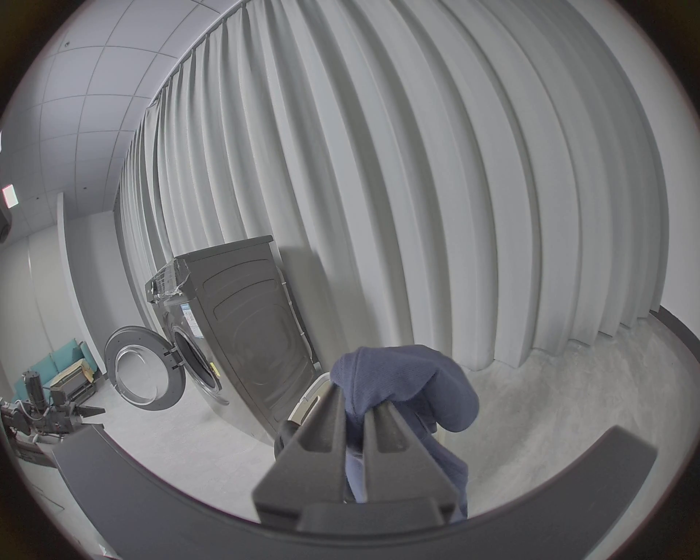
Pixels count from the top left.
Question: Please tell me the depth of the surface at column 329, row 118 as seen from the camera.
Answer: 25.5 in

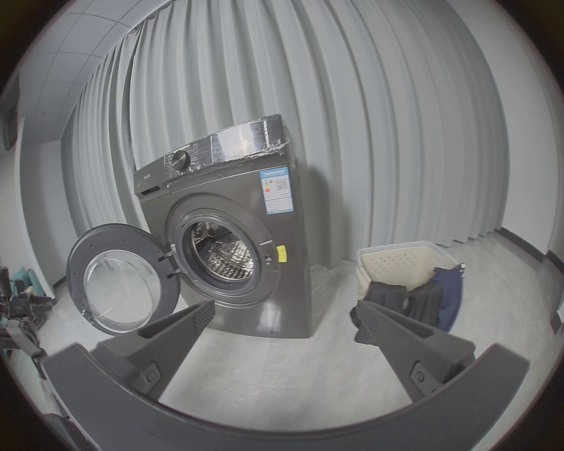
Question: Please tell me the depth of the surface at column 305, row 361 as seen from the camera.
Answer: 19.5 in

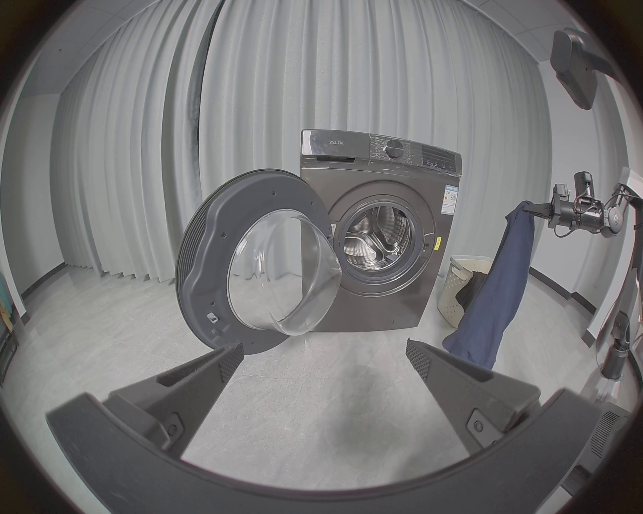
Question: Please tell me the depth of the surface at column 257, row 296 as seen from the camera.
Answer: 11.6 in

